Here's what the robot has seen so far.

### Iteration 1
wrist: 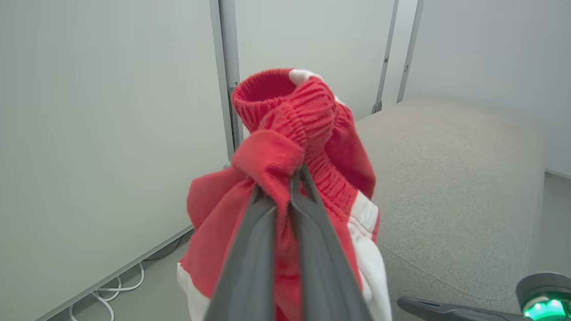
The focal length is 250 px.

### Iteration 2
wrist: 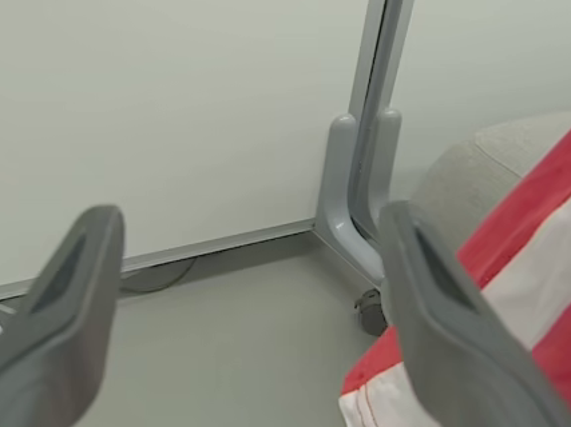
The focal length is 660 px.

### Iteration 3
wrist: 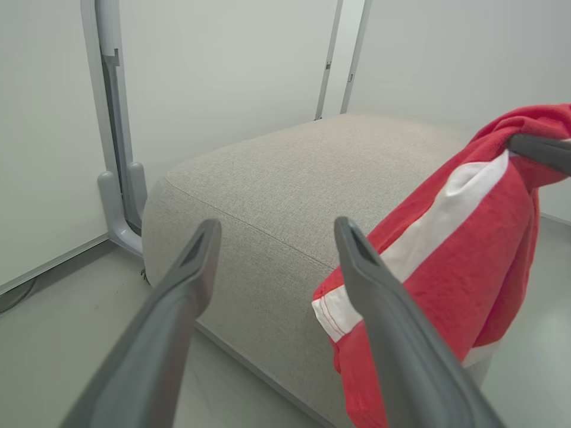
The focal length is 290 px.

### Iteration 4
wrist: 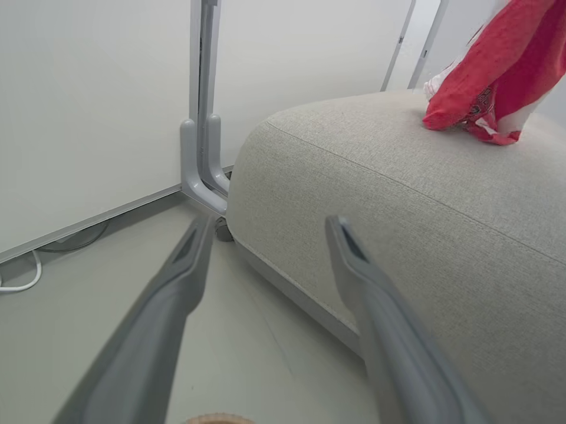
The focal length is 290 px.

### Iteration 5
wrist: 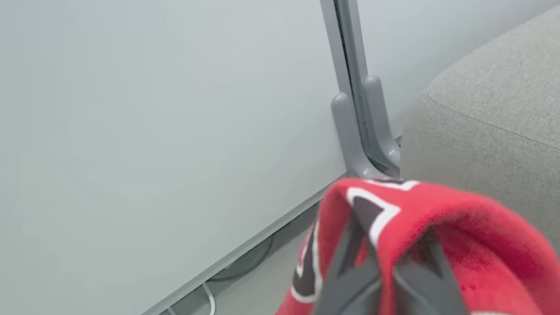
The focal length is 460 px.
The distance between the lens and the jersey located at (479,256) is 8.7 cm.
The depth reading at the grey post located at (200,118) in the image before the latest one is 67.3 cm.
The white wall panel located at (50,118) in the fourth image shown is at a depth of 43.0 cm.
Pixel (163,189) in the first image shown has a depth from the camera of 69.9 cm.
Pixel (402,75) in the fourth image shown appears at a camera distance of 134.1 cm.
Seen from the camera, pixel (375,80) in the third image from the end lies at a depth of 129.5 cm.
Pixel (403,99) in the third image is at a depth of 124.5 cm.
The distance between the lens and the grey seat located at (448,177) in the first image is 52.7 cm.
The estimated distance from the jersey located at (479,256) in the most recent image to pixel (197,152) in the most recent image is 65.1 cm.
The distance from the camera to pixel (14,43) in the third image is 44.5 cm.
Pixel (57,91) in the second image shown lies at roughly 66.5 cm from the camera.
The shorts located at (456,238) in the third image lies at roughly 16.5 cm from the camera.
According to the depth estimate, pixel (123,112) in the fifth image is 64.7 cm from the camera.
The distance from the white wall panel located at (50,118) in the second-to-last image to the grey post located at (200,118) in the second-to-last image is 30.6 cm.
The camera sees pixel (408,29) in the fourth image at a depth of 124.3 cm.
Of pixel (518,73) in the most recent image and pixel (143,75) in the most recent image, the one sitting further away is pixel (143,75) in the most recent image.
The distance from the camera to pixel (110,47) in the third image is 57.7 cm.
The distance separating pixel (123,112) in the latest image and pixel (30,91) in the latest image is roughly 9.9 cm.
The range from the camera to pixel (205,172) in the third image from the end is 48.6 cm.
